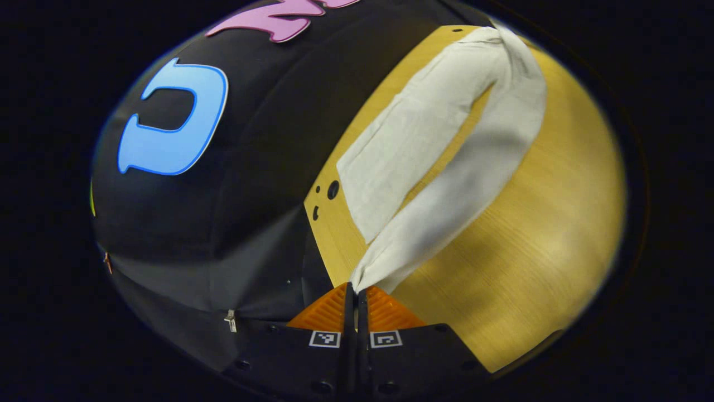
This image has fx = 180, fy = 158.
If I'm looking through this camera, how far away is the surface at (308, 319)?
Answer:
3.2 inches
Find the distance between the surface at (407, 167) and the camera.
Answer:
11.6 inches
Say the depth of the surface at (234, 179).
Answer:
14.9 inches
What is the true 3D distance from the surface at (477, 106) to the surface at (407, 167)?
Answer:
7.2 inches
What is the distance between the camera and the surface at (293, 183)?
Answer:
21.2 inches
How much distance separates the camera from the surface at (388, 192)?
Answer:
12.5 inches
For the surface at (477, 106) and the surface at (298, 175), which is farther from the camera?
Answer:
The surface at (298, 175)
